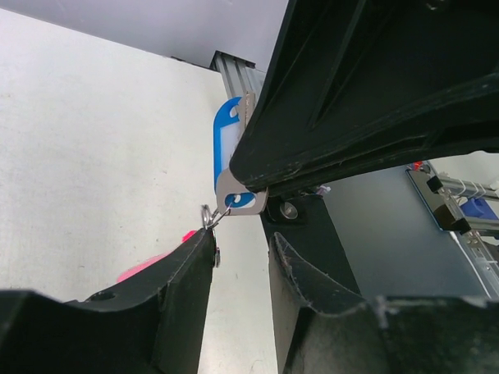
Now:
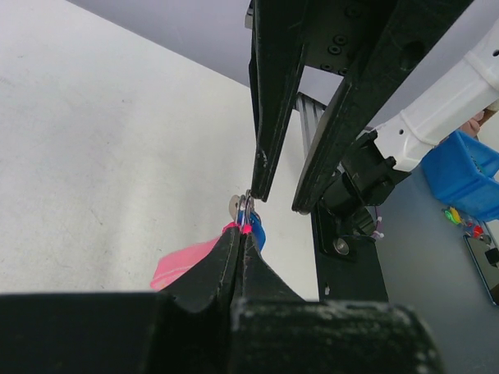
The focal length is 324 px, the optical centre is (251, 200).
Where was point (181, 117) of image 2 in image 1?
[81, 103]
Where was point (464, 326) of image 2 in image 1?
[418, 258]
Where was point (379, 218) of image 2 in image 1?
hidden
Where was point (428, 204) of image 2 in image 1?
hidden
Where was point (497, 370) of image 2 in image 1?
[451, 290]
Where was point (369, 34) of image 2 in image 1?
moved
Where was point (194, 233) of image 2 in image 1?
[122, 236]
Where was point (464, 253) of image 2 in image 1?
[409, 187]
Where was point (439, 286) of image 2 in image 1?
[390, 226]
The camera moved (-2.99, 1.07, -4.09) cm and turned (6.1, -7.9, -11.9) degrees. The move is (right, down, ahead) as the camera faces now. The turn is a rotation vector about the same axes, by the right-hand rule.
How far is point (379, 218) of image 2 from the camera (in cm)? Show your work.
Same point in image 1: hidden, so can't triangulate
Depth by eye ~ 59.6 cm
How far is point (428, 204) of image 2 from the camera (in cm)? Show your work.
Same point in image 1: hidden, so can't triangulate
Depth by eye ~ 73.4 cm
